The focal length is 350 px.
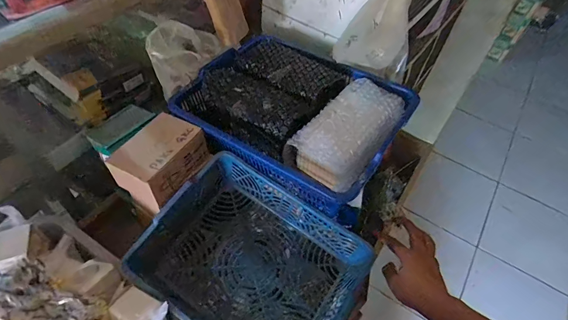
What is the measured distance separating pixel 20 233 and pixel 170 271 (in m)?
0.223

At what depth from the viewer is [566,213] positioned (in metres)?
1.550

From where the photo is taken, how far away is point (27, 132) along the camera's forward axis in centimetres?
54.7

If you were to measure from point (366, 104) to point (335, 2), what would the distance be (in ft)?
0.714

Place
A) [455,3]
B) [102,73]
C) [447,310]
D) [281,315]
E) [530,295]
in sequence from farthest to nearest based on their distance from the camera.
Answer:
1. [530,295]
2. [455,3]
3. [102,73]
4. [281,315]
5. [447,310]

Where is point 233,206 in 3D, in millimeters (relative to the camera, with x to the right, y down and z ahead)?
(-85, 78, 593)

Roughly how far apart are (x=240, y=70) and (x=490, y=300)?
4.909 feet

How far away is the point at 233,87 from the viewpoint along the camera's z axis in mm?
576

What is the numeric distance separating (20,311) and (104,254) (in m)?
0.119

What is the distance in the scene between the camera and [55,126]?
22.87 inches

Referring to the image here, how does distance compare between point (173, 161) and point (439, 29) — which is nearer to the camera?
point (173, 161)

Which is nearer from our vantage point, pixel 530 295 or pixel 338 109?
pixel 338 109

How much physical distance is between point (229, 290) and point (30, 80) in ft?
1.690

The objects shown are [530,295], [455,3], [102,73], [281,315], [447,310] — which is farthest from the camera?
[530,295]

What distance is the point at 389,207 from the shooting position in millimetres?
611

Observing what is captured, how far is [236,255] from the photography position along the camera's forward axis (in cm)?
56.2

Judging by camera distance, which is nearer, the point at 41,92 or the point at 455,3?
the point at 41,92

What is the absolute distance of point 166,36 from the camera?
57.3 cm

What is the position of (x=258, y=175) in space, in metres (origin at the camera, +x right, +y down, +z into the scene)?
(-0.040, 0.025, 0.554)

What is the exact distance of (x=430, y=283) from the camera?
0.486 meters

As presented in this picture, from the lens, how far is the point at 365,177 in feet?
1.550

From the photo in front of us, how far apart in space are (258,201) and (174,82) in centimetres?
24.0

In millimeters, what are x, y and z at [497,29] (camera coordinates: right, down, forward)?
(791, -483, 1296)
